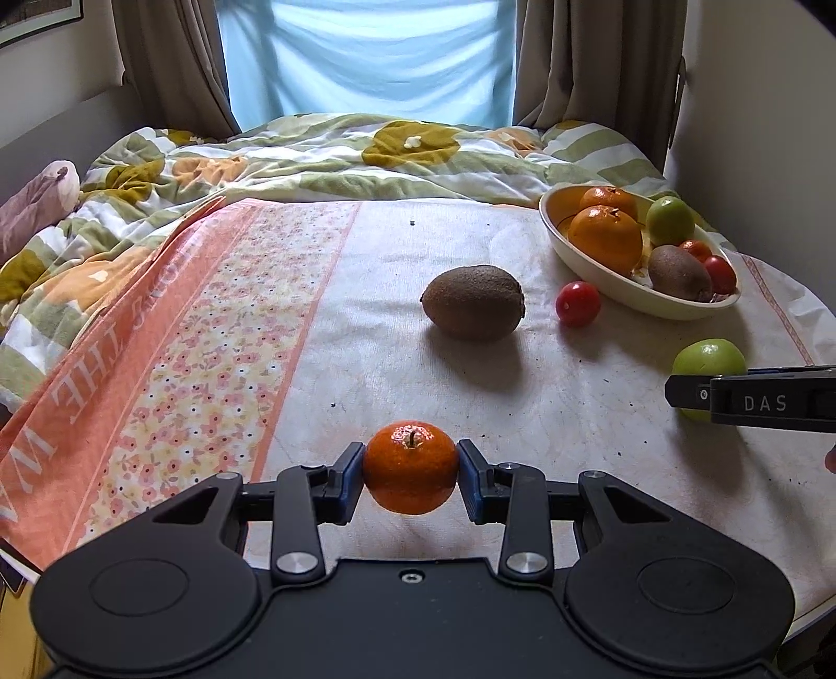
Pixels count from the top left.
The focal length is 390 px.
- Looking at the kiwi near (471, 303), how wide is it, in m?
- 0.061 m or so.
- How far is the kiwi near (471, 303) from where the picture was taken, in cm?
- 22.4 cm from the camera.
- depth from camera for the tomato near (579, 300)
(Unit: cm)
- Around 23.9 cm.
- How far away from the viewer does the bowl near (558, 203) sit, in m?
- It's 0.335 m away.
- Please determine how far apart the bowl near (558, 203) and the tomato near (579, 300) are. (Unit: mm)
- It's about 151 mm.
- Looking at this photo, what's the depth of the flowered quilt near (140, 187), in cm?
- 79.6 cm.
